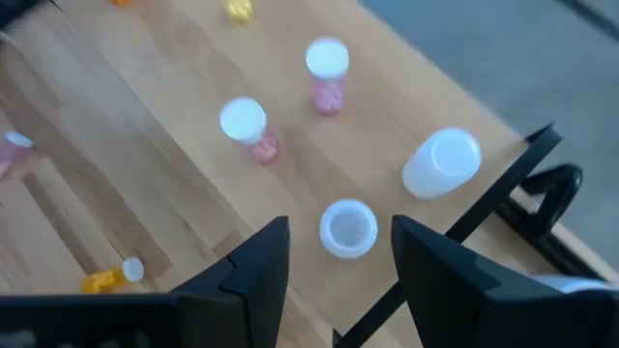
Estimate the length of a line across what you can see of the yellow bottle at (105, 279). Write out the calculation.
Real size ≈ 7.1 cm
Edge pixels: (82, 288), (142, 266)
Size in pixels = √((142 - 82)² + (288 - 266)²) = 64 px
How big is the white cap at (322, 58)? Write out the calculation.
Real size ≈ 2.6 cm
Edge pixels: (306, 58), (348, 58)
Size in pixels = 348 - 306 = 42 px
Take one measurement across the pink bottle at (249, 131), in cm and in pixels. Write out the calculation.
Real size ≈ 2.2 cm
Edge pixels: (239, 142), (265, 116)
Size in pixels = √((265 - 239)² + (142 - 116)²) = 37 px
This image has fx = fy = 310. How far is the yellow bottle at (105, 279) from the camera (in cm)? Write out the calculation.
Distance = focal length × real size / size in pixels = 310 × 7.1 / 64 = 34.4 cm
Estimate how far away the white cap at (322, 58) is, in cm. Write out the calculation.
Distance = focal length × real size / size in pixels = 310 × 2.6 / 42 = 19.2 cm
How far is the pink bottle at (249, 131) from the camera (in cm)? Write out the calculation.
Distance = focal length × real size / size in pixels = 310 × 2.2 / 37 = 18.4 cm
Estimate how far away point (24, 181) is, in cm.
40.8
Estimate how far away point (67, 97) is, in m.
0.435
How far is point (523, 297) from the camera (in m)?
0.054
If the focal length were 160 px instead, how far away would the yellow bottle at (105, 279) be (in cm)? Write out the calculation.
Distance = focal length × real size / size in pixels = 160 × 7.1 / 64 = 17.8 cm
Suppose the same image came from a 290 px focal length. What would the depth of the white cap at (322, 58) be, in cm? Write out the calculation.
Distance = focal length × real size / size in pixels = 290 × 2.6 / 42 = 18.0 cm
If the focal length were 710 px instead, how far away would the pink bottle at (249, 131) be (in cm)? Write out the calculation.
Distance = focal length × real size / size in pixels = 710 × 2.2 / 37 = 42.2 cm
